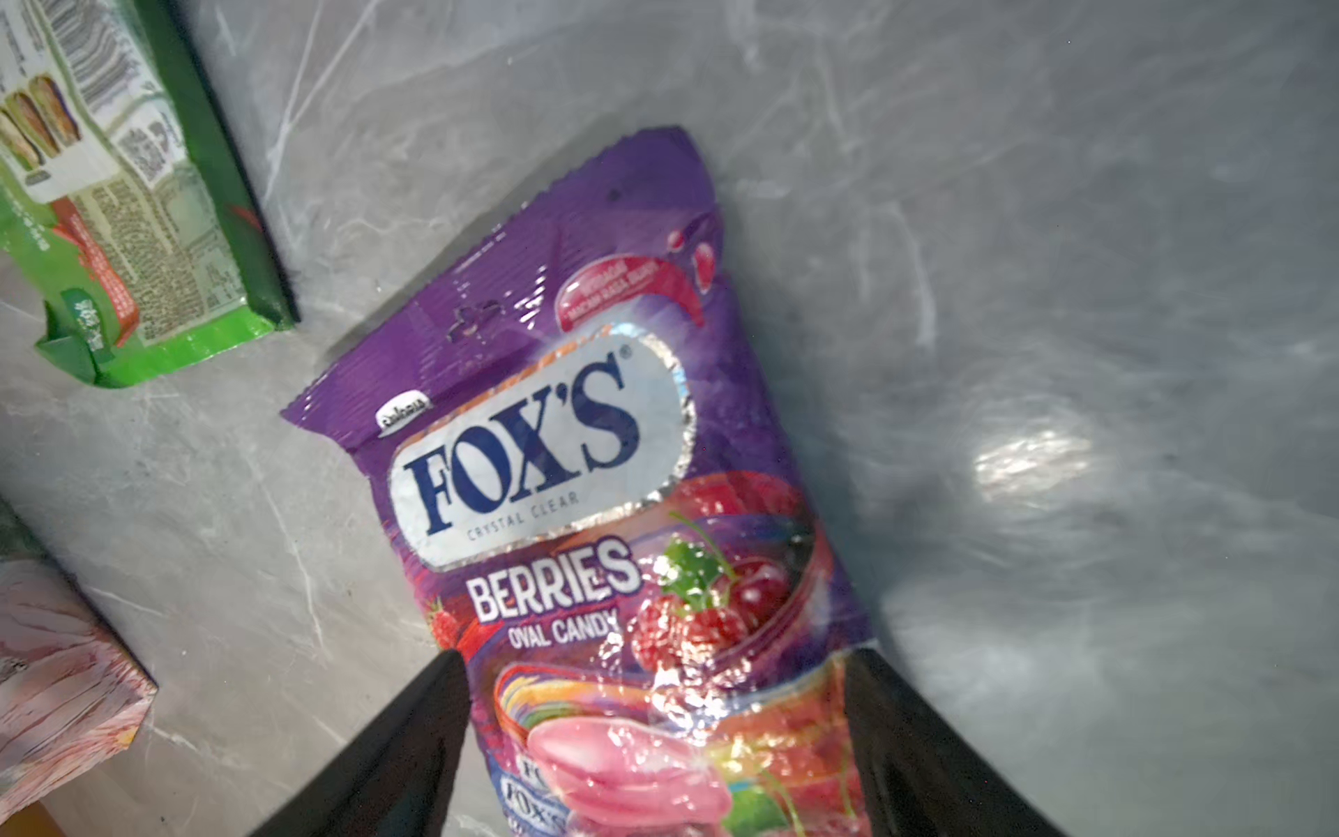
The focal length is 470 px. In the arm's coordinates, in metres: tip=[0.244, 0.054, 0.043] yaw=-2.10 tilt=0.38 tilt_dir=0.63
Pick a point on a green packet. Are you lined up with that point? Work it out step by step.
Green packet: pixel (132, 234)
Spot straight below the gripper: (661, 668)
Error right in the picture: about -0.198 m
Error up in the picture: about 0.081 m
Picture right, in the arm's axes = (cos(yaw), sin(yaw)) = (cos(-2.10), sin(-2.10)) = (-0.505, -0.863)
Picture up, in the arm's axes = (-sin(yaw), cos(yaw)) = (0.863, -0.505)
Move = error right * picture right + error up * picture up = -0.198 * (-0.505, -0.863) + 0.081 * (0.863, -0.505) = (0.170, 0.130) m
New position = tip + move = (0.244, 0.054) + (0.170, 0.130) = (0.414, 0.184) m
Length of the move = sqrt(0.170^2 + 0.130^2) = 0.214 m
Lined up (within 0.02 m)? 0.214 >= 0.02, so no
